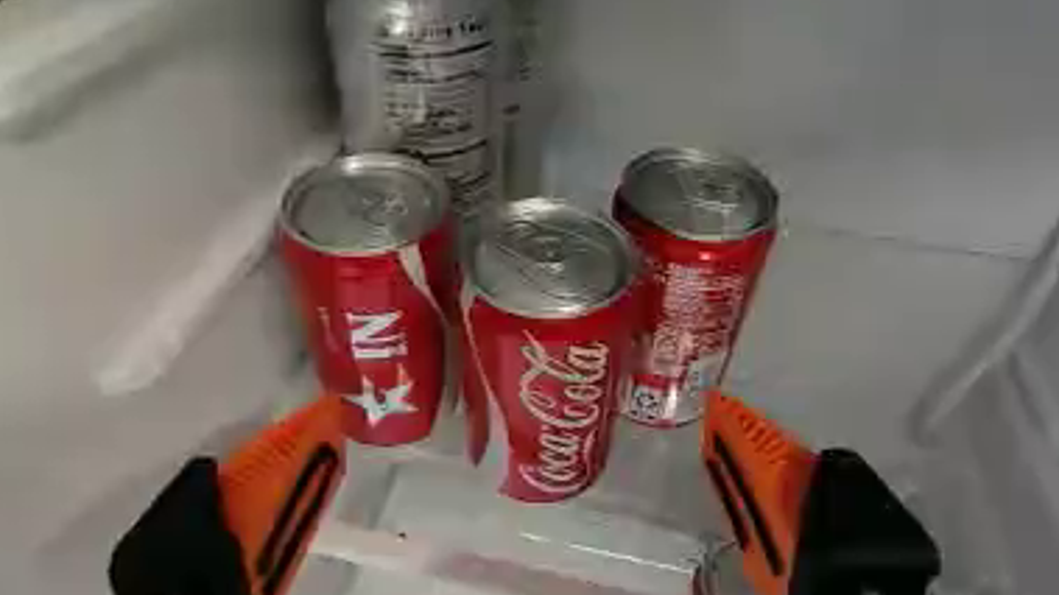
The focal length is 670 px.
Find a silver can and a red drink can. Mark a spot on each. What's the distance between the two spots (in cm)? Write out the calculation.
Silver can: at (420, 23), depth ≈ 23.0 cm
Red drink can: at (699, 213), depth ≈ 22.9 cm
Gap across the image ≈ 11.6 cm
Depth gap = 23.0 - 22.9 = 0.1 cm
Distance = √(gap across the image² + depth gap²) = √(11.6² + 0.1²) = 11.6 cm
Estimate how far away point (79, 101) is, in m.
0.161
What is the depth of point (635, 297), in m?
0.200
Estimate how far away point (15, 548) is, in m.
0.170
